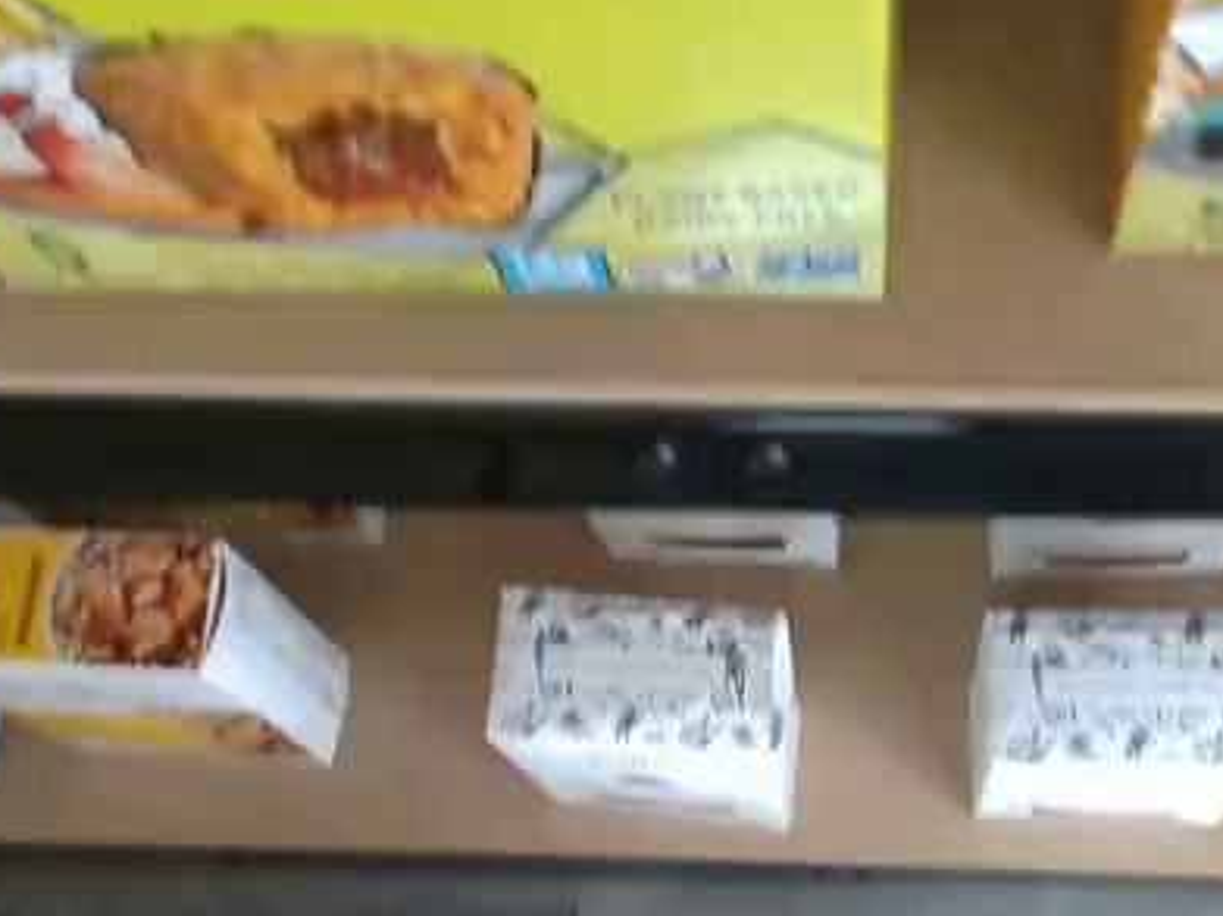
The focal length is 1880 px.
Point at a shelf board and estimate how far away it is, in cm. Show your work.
Location: (886, 633)
Edge pixels: (755, 860), (762, 572)
Apparent size = √((762 − 755)² + (860 − 572)²) = 288 px
Actual size ≈ 15.0 cm
Depth = focal length × actual size / apparent size = 1880 × 15.0 / 288 = 97.9 cm
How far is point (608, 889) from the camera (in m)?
1.012
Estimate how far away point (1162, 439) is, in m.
0.335
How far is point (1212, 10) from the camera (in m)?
0.258
